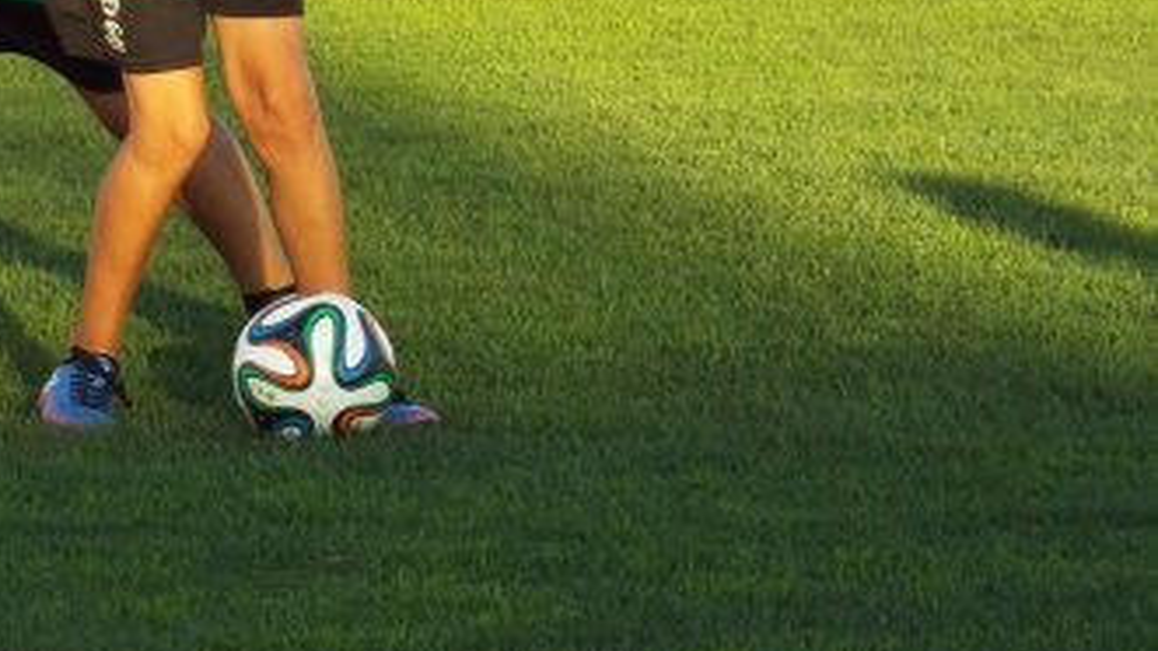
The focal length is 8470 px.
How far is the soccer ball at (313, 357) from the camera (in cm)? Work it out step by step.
Opposite edges: (229, 369), (398, 369)
Actual size: about 27.5 cm
Size in pixels = 398 - 229 = 169 px
Depth = focal length * actual size / size in pixels = 8470 * 27.5 / 169 = 1378.3 cm
